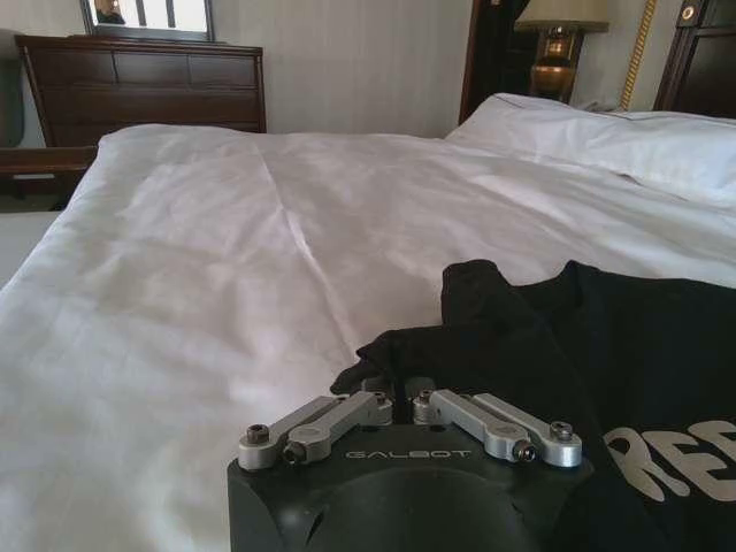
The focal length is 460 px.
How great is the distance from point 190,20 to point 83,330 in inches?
117.34

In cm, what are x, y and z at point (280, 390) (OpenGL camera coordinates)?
(-5.8, -6.9, -29.0)

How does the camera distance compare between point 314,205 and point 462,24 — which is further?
point 462,24

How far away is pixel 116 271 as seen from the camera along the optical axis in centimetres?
44.0

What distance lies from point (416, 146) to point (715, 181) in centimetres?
67.8

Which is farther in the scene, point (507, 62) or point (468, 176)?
point (507, 62)

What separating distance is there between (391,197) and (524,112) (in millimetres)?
771

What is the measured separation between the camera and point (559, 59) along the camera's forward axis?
223.8 centimetres

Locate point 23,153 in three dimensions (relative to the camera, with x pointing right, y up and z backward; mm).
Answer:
(-866, 322, -1121)

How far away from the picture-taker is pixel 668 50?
1.936m

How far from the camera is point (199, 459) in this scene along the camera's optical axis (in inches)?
9.64

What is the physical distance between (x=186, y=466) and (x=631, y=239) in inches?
22.41

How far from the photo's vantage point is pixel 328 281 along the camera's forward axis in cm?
41.2

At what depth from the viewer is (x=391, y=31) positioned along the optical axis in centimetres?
315.0

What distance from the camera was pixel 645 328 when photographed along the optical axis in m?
0.385

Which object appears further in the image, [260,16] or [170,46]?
[260,16]

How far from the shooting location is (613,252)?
0.552m
